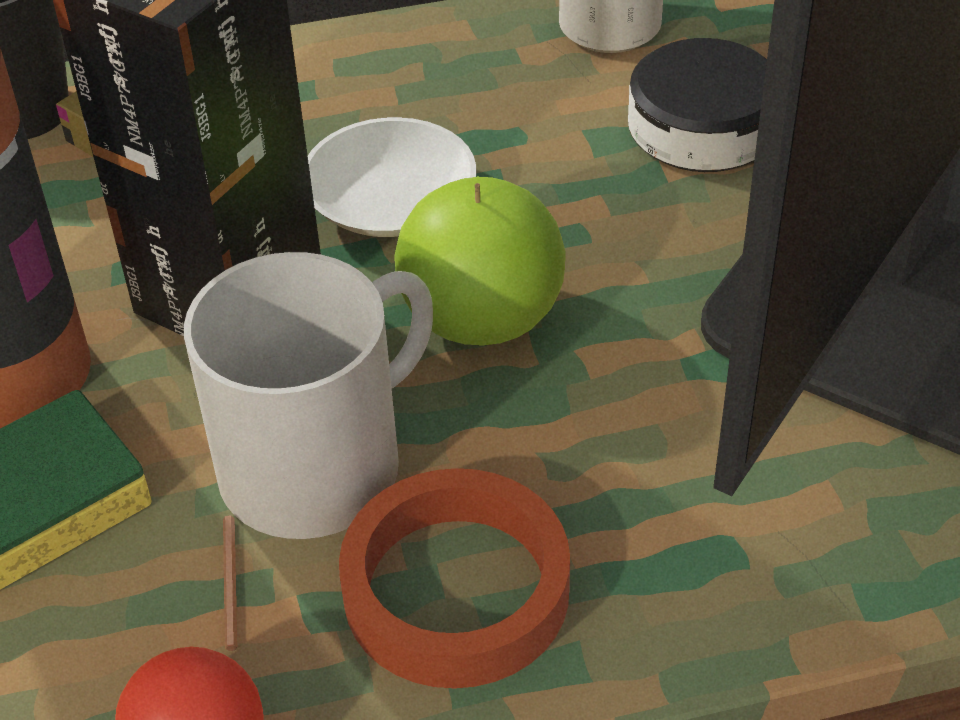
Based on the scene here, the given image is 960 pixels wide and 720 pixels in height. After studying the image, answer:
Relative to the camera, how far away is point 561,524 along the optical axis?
68.6 centimetres

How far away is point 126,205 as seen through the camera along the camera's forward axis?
0.754m

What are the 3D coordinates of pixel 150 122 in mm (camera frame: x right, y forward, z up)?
(-144, 699, 104)

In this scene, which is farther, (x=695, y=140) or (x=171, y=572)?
(x=695, y=140)

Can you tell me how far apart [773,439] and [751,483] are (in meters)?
0.029

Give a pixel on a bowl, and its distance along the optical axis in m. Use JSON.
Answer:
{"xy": [383, 171], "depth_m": 0.884}

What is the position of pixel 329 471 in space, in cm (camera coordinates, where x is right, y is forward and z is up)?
(-6.5, 68.6, -4.8)

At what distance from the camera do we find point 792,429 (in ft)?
2.465

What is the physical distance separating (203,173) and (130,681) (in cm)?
22.4

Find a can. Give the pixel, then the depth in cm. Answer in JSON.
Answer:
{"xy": [698, 104], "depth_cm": 86.7}

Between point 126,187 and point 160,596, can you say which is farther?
point 126,187

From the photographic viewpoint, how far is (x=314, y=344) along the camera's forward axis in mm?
741

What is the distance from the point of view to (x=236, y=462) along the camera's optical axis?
27.06 inches

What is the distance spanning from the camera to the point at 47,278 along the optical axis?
728 millimetres

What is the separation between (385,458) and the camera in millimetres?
713

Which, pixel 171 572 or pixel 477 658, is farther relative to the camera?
pixel 171 572

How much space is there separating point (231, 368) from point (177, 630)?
12.2cm

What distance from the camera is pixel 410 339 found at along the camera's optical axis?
0.746 m

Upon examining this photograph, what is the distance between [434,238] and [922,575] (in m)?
0.267
